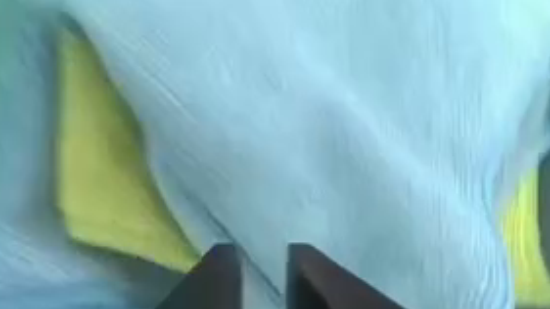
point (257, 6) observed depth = 15.5 centimeters
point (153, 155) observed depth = 14.3 centimeters
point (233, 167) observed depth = 14.4 centimeters
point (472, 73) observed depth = 17.6 centimeters
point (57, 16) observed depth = 14.2 centimeters
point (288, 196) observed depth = 15.0 centimeters
